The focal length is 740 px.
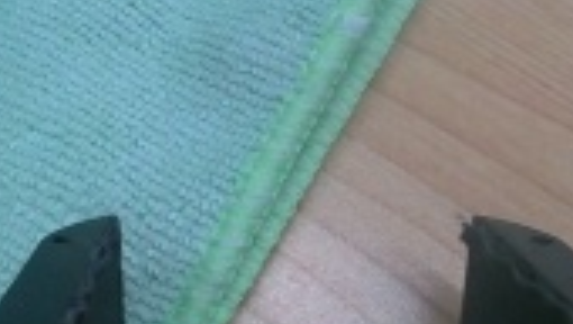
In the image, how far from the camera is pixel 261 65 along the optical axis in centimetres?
11.5

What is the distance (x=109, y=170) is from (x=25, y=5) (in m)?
0.039

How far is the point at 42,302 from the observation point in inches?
2.80

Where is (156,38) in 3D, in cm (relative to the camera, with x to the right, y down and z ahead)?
(-2.1, -2.0, 11.9)

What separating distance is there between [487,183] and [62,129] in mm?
69

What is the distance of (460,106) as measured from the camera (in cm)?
13.3

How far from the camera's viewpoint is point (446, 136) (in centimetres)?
13.0

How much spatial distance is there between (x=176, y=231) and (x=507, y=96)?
2.63 inches

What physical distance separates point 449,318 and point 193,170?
0.151 ft

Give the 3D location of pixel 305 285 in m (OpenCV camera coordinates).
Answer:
(0.003, 0.020, 0.116)

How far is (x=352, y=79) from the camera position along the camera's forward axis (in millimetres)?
132

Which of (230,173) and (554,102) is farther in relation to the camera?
(554,102)

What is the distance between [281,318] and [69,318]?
0.049 metres

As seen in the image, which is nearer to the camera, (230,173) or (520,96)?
(230,173)

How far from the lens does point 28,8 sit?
0.404 feet

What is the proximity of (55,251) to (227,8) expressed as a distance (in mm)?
56

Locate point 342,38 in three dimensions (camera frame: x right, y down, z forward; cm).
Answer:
(0.9, -2.1, 13.2)

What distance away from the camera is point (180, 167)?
0.344 ft

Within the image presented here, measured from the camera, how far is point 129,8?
12.3cm

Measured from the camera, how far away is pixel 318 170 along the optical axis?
12.5 centimetres
